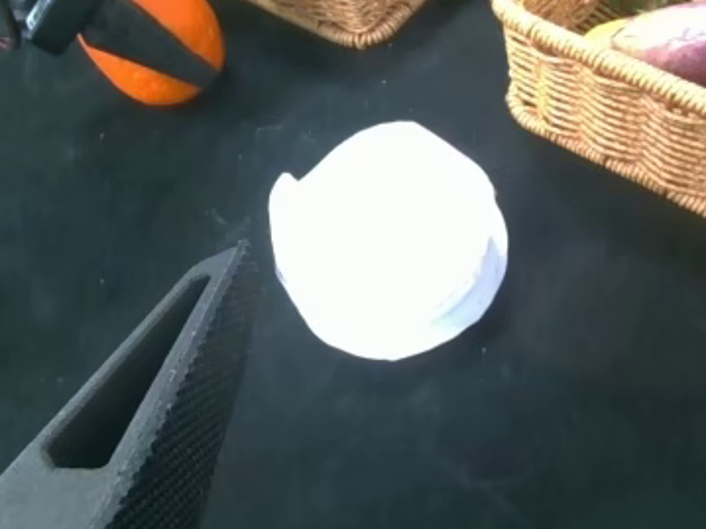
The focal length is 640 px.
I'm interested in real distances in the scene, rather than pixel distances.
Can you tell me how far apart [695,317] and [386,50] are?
230mm

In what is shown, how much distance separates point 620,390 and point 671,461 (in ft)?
0.109

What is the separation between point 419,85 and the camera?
0.357m

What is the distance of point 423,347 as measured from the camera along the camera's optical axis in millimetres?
278

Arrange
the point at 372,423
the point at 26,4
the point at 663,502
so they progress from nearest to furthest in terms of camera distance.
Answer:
1. the point at 663,502
2. the point at 372,423
3. the point at 26,4

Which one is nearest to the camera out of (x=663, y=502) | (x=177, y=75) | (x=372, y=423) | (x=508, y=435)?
(x=663, y=502)

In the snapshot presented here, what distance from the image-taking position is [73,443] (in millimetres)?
88

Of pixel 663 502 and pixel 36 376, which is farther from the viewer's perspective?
pixel 36 376

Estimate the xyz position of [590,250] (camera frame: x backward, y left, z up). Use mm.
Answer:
(-276, -107, 6)

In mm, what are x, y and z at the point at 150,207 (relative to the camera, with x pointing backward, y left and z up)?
(-376, 111, 31)

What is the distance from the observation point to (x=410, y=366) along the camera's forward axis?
0.278 meters

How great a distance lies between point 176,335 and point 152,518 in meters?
0.030

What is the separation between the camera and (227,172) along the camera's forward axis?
371mm

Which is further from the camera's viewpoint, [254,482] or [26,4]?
[26,4]

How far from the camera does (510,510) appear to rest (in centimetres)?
23.5

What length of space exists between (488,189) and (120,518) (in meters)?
0.221

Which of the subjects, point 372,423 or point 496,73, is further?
point 496,73

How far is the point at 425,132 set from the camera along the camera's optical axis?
293 mm

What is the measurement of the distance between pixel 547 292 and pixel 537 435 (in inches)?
2.53

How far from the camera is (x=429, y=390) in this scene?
0.270 meters

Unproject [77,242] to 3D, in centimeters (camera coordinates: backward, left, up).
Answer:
(-37.9, 15.1, 1.1)

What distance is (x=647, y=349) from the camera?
247mm

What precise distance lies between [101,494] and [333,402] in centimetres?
20.7
